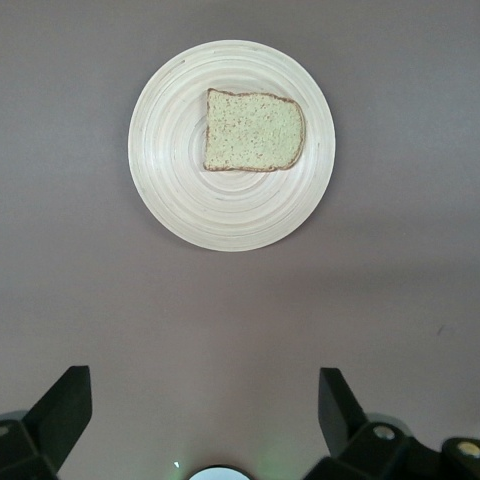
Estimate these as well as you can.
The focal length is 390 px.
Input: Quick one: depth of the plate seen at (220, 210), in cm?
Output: 60.1cm
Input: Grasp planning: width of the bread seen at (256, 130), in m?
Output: 0.141m
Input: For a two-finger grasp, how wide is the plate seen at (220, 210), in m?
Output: 0.298m
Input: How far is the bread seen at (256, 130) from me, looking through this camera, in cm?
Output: 56.3cm
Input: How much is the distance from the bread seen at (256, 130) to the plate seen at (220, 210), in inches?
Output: 5.1in
